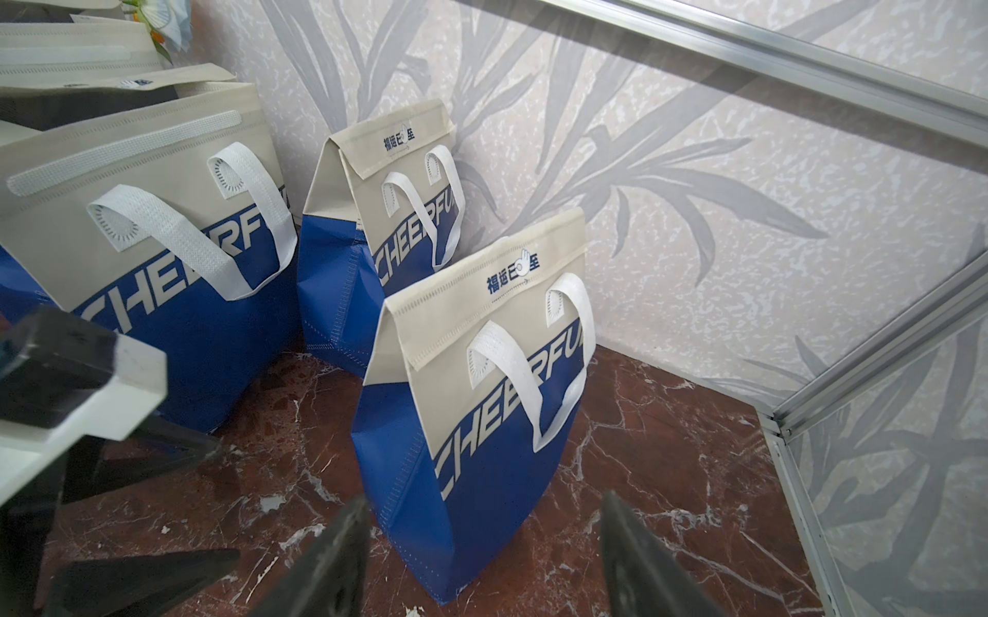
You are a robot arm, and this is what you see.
Prompt: Would a 5 centimeters advance of the TCP along its approach vector fall short of the white handle located at (492, 348)? Yes or no?
Response: yes

Prompt: Would a 10 centimeters advance of the TCP along its approach vector fall short of the blue-and-cream non-woven fabric takeout bag located at (149, 236)? Yes or no?
Response: yes

Prompt: sideways move needed to align with the white handle located at (492, 348)? Use a full sentence.
Response: Measured sideways from the fingers, the position of the white handle located at (492, 348) is 0.4 centimeters right.

Prompt: Should the end effector go left or right so it's aligned with the blue-and-cream non-woven fabric takeout bag located at (149, 236)? Use a full sentence.
Response: To line up with the blue-and-cream non-woven fabric takeout bag located at (149, 236), the gripper must shift left.

Prompt: up or down in the cam view to aim at the blue-and-cream non-woven fabric takeout bag located at (149, 236)
Use a full sentence.
Response: For pointing at the blue-and-cream non-woven fabric takeout bag located at (149, 236), the required shift in the wrist image is up.

